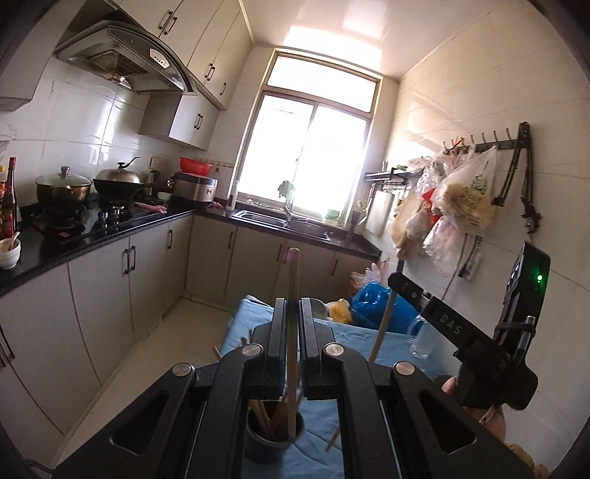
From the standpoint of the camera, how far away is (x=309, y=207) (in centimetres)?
217.2

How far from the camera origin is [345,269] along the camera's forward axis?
164.3 centimetres

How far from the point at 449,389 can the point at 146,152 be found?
1993 millimetres

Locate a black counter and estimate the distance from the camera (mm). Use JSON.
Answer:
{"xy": [111, 232], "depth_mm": 712}

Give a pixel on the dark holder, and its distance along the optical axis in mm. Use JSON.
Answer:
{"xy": [275, 439], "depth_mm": 235}

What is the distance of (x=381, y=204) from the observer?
5.685 ft

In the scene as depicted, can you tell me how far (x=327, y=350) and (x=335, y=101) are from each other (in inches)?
94.41

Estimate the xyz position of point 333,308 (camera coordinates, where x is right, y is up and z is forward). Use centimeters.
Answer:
(19.2, -29.8, 104.1)

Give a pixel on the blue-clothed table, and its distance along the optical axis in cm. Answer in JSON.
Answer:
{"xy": [354, 339], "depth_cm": 65.4}

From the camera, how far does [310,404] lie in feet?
1.24

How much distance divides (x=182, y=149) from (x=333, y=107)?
1552 millimetres

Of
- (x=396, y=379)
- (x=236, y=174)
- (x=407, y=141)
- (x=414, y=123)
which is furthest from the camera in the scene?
(x=236, y=174)

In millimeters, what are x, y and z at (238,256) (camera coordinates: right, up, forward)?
(-405, -74, 1634)

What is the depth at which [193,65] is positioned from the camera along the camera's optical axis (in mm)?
965

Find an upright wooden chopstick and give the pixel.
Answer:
[293, 280]

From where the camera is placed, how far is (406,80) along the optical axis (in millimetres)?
1540

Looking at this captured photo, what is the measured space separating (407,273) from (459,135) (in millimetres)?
830

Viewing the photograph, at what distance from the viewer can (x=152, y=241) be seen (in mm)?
1051

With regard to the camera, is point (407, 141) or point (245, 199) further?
point (245, 199)

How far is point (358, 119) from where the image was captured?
1959 mm

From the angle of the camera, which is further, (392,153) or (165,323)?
(392,153)
